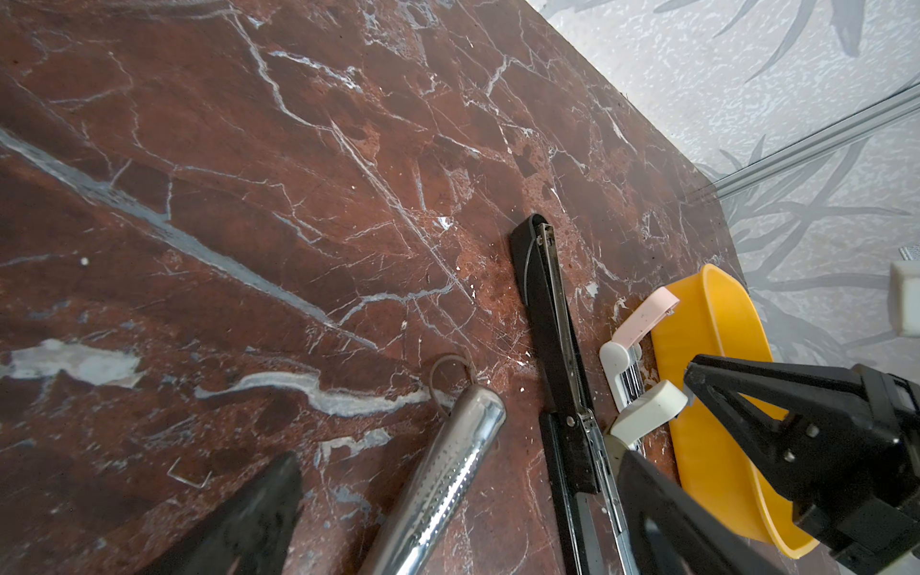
Q: The shiny metal bar at (432, 494) — how much sideways and how much up or down to line up, in centimetres?
A: 1.0 centimetres left and 5.4 centimetres down.
Q: What's the camera depth reading for the shiny metal bar at (432, 494), in centimetres?
A: 14.4 centimetres.
